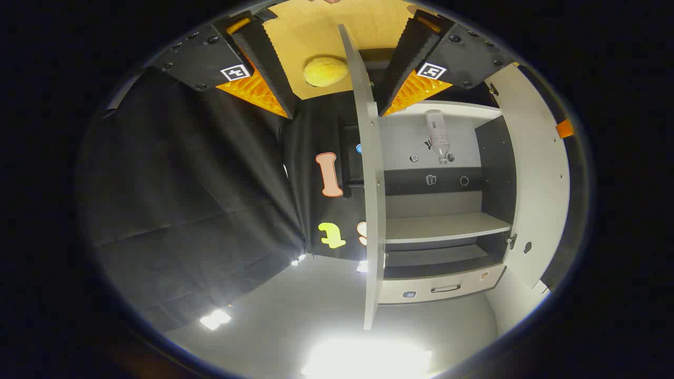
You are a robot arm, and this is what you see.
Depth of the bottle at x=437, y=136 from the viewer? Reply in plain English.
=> 54.2 cm, roughly.
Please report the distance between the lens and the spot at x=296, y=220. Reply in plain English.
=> Estimated at 124.1 cm.
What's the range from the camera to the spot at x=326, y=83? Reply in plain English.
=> Looks like 63.0 cm.
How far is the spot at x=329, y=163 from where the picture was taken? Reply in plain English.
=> Maybe 99.9 cm.
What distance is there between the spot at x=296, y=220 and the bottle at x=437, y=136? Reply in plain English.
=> 112.2 cm or so.
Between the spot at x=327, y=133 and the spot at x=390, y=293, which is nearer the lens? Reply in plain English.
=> The spot at x=390, y=293 is nearer.
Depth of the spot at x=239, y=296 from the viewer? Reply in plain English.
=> Approximately 70.4 cm.
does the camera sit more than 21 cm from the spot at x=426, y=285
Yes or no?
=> Yes.
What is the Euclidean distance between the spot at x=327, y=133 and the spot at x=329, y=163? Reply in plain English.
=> They're about 21.4 cm apart.
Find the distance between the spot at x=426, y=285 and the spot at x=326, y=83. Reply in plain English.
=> They're about 97.6 cm apart.
